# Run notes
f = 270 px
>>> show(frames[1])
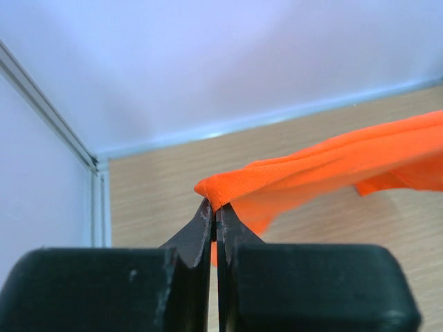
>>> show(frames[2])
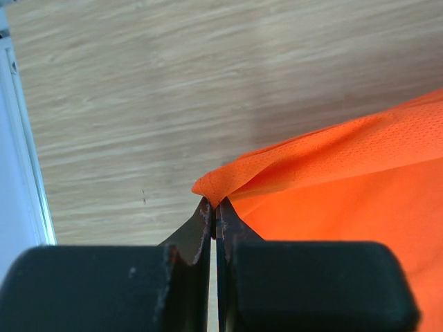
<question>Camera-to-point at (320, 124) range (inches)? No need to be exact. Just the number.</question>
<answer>8</answer>
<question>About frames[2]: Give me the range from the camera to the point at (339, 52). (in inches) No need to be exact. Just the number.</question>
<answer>8</answer>
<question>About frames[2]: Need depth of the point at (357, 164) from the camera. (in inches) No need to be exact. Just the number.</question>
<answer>6</answer>
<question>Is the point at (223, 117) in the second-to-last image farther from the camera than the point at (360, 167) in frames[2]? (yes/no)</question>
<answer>Yes.</answer>
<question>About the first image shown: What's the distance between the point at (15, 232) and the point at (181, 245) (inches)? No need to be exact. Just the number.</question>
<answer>20</answer>
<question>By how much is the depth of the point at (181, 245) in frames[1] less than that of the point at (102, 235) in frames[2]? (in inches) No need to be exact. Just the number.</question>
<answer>7</answer>
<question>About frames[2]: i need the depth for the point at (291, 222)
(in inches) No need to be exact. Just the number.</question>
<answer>8</answer>
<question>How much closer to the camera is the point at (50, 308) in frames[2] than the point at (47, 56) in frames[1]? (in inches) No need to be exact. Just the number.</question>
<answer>20</answer>
